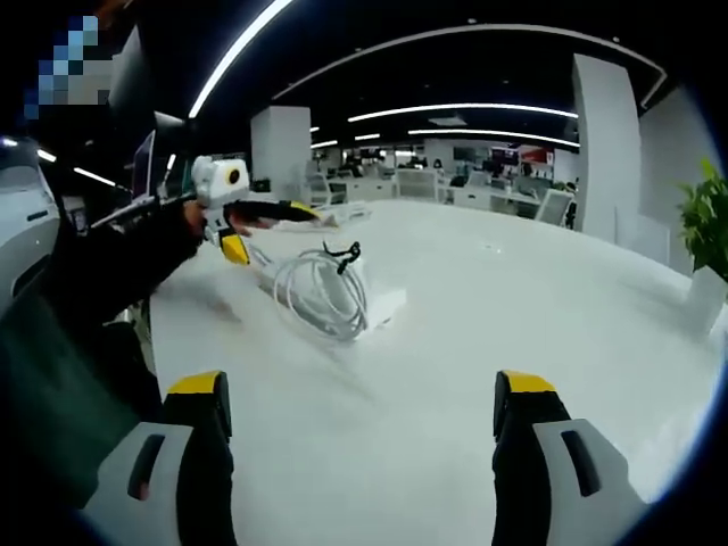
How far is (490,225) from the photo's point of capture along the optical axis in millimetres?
685

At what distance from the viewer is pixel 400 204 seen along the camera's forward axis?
1.07 metres

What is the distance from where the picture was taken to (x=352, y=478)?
0.349 ft

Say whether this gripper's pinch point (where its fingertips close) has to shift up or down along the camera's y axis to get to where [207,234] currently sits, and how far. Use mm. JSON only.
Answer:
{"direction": "up", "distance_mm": 105}

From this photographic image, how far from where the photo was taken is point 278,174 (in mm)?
4356

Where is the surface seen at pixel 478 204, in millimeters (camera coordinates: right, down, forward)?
(1151, -673, 2163)

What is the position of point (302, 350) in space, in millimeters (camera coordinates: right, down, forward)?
(-60, 78, 221)

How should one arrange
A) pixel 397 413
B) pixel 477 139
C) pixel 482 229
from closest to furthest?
pixel 397 413 < pixel 482 229 < pixel 477 139

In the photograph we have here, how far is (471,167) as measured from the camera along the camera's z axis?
14.840ft

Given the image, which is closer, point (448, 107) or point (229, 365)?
point (229, 365)

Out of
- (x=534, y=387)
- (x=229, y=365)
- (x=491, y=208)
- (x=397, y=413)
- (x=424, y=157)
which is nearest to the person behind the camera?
(x=534, y=387)

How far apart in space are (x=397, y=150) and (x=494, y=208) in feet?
11.65

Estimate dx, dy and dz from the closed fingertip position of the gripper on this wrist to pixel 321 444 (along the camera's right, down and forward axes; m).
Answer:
(-0.040, 0.061, 0.003)

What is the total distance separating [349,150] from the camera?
201.57 inches

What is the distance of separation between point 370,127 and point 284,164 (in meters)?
2.15

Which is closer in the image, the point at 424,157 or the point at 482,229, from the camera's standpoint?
the point at 482,229

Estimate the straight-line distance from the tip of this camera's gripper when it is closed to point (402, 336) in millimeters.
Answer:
114

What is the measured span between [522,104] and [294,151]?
4695mm

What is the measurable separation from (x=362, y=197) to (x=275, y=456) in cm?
318.0

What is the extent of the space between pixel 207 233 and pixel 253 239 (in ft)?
1.14

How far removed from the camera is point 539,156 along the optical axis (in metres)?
3.88

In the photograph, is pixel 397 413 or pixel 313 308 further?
pixel 313 308

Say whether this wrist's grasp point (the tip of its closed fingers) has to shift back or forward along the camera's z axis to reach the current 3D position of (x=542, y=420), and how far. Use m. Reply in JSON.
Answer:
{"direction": "back", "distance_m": 0.071}

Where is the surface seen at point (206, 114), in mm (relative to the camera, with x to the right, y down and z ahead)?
(-3246, -3243, 3386)

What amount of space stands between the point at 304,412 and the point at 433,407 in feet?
0.32

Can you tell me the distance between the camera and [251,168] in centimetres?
474.3

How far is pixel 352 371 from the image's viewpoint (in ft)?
0.64
